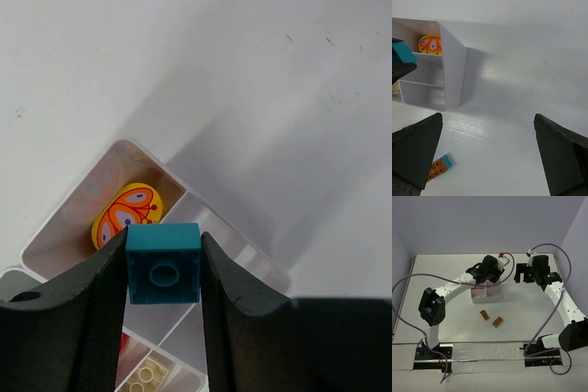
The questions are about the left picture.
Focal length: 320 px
measured depth of point 76,323 = 7 centimeters
the tray near 68,216 range from camera = 19 centimeters
nearer item, the cream brick near 145,375 vs point 124,264 = Point 124,264
more remote of the teal lego near 162,263 and point 354,200 = Point 354,200
